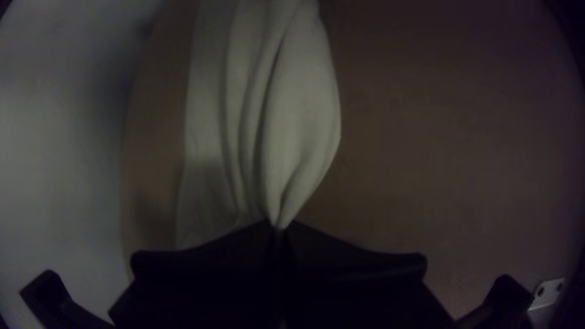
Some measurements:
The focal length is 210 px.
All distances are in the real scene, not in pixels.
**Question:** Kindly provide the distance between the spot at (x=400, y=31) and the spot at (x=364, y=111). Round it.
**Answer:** About 0.07 m apart.

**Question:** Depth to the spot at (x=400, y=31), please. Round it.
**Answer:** I'd estimate 0.11 m.

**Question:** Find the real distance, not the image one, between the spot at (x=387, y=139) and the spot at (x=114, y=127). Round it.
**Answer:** Just about 0.62 m.

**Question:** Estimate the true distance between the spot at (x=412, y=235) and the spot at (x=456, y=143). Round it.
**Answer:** About 0.06 m apart.

